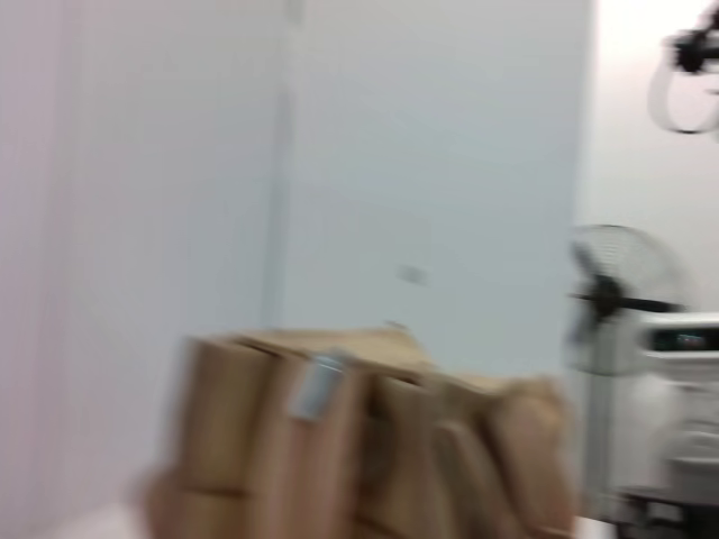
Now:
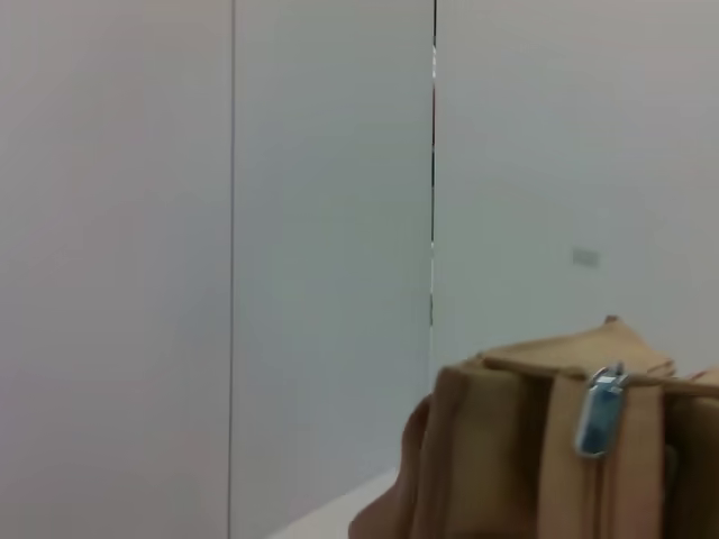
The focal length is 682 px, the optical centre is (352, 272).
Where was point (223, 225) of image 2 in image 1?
[64, 205]
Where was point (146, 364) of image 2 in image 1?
out of view
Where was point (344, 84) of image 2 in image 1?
[210, 85]
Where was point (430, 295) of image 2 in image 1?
[279, 299]
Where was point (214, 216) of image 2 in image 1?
[55, 195]
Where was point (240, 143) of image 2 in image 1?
[93, 127]
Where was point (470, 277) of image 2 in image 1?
[317, 285]
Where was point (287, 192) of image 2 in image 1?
[137, 181]
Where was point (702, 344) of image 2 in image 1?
[509, 363]
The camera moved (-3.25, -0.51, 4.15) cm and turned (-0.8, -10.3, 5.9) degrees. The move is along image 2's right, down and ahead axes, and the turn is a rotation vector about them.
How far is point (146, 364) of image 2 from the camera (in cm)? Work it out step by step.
Match in image 1: out of view, so can't triangulate
Depth ≈ 51.9 cm
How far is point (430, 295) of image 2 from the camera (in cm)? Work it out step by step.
Match in image 1: (279, 299)
Lens distortion: small
Without the rotation = (279, 299) rotated by (0.8, 10.3, -5.9) degrees = (404, 290)
Shift in x = 404 - 430 = -26 px
Pixels from centre = 404 - 352 = 52 px
Depth = (focal length * move right - pixels from centre * move ahead) / shift = (682 * (-3.25) - 52 * 4.15) / (-26) = (-2216.5 - 215.8) / (-26) = -2432.3 / (-26) = 93.6 cm
